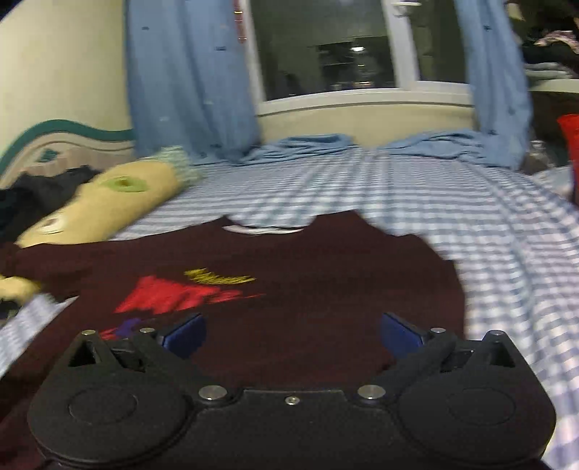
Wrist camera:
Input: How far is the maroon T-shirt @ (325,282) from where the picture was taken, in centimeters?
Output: 33.0 cm
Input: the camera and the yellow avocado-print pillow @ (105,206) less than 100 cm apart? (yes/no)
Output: Yes
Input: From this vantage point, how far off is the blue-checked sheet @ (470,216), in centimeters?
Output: 45.5 cm
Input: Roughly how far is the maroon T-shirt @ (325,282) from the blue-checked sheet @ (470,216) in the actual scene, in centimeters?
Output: 35.4 cm
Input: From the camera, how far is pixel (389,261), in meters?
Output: 0.326 m
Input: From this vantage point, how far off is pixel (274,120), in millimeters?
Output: 1324 mm
